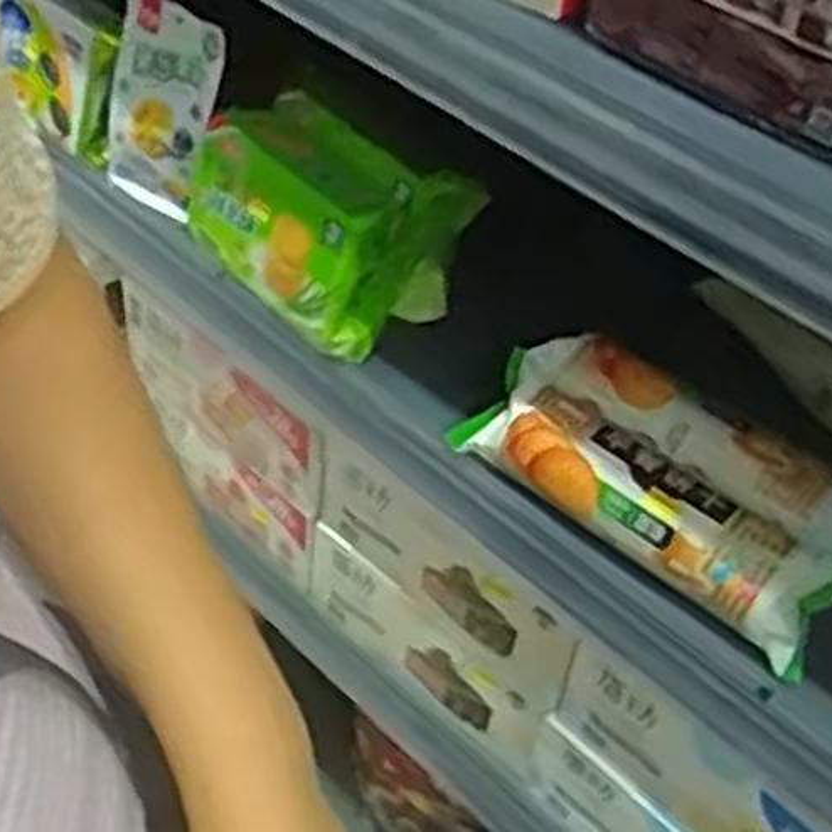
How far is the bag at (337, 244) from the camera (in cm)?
84.7
